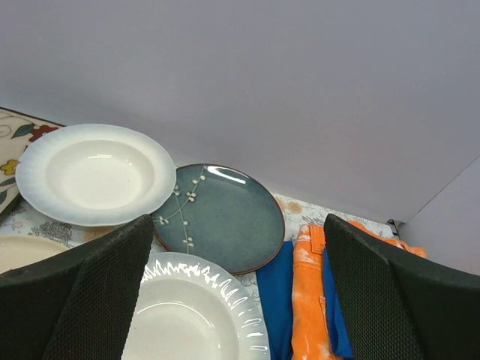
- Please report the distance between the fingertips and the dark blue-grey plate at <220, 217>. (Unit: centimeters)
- approx. 32.1 cm
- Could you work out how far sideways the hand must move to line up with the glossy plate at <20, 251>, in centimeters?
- left: 25.5 cm
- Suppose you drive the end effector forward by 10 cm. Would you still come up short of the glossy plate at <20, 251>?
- no
